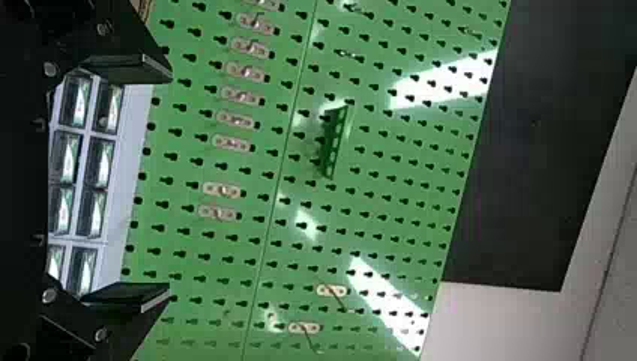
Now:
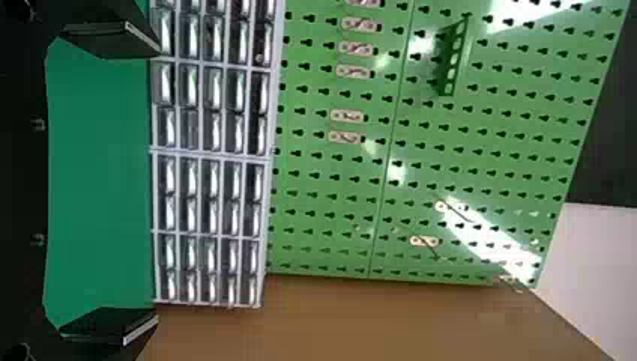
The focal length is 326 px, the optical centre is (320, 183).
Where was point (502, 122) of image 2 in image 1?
[383, 206]
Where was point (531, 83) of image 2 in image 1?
[408, 171]
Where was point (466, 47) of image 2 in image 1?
[347, 132]
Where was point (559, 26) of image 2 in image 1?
[431, 122]
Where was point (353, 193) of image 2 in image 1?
[226, 275]
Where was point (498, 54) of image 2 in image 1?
[378, 141]
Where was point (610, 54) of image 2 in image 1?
[471, 153]
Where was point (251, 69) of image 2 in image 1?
[90, 134]
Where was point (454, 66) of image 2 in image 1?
[335, 150]
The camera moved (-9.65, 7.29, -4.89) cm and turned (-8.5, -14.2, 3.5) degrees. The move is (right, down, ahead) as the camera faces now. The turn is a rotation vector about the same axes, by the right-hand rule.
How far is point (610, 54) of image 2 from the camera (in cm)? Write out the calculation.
In image 1: (471, 153)
Lens distortion: small
Without the rotation = (471, 153) rotated by (8.5, 14.2, -3.5) degrees = (587, 79)
Disparity in y = 79 − 54 = 25 px
Pixels from centre = 79 − 183 = -104 px
Depth = (focal length × move down − pixels from centre × move ahead) / disparity = (326 × 7.29 − (-104) × (-4.89)) / 25 = (2376.54 − 508.56) / 25 = 1867.98 / 25 = 74.7 cm
